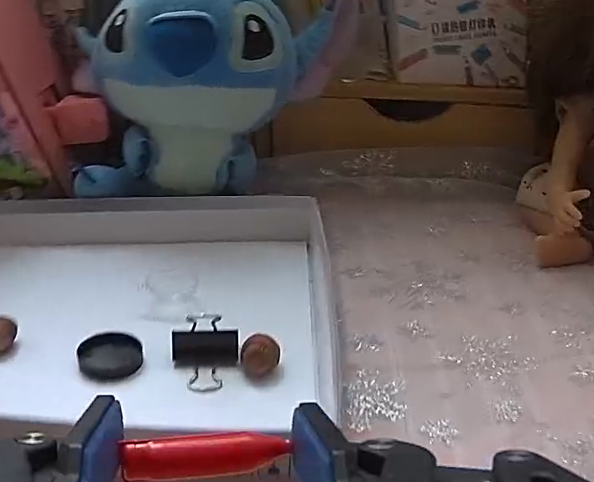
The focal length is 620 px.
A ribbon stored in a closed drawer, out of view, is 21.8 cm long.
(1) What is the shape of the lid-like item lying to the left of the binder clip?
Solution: It is round, like a shallow disc.
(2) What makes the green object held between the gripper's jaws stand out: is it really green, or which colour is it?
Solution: Red
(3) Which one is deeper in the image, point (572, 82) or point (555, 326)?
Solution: point (572, 82)
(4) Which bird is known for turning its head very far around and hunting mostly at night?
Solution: An owl
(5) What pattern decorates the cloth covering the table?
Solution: It has a pattern of silvery snowflakes.
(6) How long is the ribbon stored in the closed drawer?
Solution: 21.8 cm
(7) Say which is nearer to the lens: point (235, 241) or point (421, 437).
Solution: point (421, 437)
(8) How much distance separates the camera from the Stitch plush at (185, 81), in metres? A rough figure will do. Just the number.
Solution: 0.40
